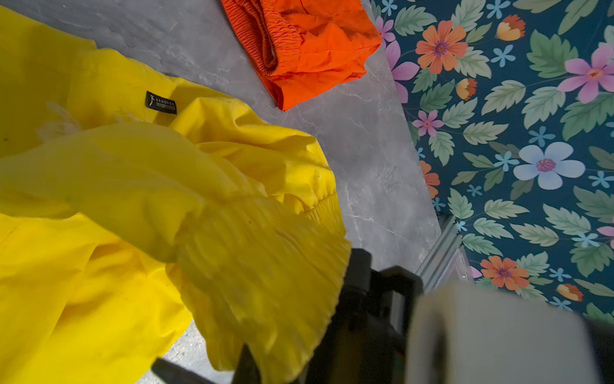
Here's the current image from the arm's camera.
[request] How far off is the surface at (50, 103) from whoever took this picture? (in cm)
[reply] 18 cm
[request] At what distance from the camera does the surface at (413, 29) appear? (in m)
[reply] 0.57 m
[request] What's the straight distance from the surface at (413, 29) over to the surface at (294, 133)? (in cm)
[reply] 43 cm
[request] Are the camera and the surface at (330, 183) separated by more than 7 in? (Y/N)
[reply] Y
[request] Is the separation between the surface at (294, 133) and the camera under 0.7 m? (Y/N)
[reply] Y
